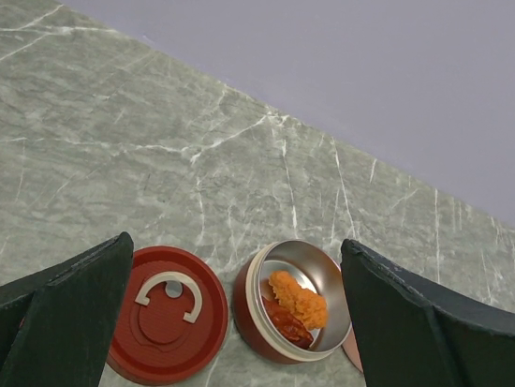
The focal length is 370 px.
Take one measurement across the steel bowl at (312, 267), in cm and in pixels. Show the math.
True size ≈ 10.9 cm
Edges: (276, 242), (301, 361)
Size in the image = √((301 - 276)² + (361 - 242)²) = 122 px
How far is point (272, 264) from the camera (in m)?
0.384
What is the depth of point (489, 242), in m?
0.675
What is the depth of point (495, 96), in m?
0.527
